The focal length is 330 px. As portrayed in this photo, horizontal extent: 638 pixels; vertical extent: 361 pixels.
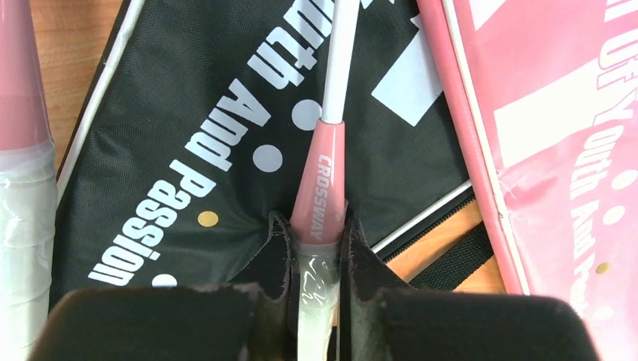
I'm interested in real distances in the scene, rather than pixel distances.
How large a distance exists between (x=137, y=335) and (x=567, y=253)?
20.3cm

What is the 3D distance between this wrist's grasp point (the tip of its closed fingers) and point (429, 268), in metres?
0.073

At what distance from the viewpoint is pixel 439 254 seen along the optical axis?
182mm

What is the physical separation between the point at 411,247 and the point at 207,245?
0.105 m

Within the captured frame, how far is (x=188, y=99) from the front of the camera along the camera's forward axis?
4.50 inches

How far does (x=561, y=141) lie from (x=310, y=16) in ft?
0.368

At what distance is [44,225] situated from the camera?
104 mm

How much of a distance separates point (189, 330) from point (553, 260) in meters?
0.193

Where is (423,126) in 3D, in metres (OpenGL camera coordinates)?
(0.041, 0.023, -0.134)

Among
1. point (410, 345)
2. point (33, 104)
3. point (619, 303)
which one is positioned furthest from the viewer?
point (619, 303)

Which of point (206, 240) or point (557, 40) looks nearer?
point (557, 40)

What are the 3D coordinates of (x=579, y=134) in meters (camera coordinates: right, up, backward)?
(0.106, 0.020, -0.133)

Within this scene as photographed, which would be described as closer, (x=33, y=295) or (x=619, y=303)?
(x=33, y=295)

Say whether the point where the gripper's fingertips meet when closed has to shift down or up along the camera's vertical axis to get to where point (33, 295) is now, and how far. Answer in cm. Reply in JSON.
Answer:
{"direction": "down", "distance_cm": 2.3}

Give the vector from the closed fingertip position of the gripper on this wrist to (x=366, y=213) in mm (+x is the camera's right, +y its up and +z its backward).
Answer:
(21, 4, 0)

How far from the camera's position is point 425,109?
5.11 inches

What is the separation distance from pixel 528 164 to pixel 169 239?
156 millimetres

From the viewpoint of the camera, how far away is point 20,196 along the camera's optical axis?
94 millimetres

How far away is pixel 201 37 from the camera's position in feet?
0.348

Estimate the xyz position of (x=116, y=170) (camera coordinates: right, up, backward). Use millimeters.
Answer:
(-78, 5, -121)

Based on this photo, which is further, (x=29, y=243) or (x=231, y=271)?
(x=231, y=271)

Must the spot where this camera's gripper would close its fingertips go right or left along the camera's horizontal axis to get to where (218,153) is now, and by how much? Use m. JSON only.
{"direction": "left", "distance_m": 0.040}

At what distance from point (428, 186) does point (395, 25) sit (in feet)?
0.232

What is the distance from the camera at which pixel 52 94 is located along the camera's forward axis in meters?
0.112

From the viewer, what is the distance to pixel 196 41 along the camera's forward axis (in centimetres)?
10.7

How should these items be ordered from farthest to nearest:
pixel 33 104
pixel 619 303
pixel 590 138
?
pixel 619 303
pixel 590 138
pixel 33 104

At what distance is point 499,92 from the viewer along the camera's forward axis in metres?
0.117
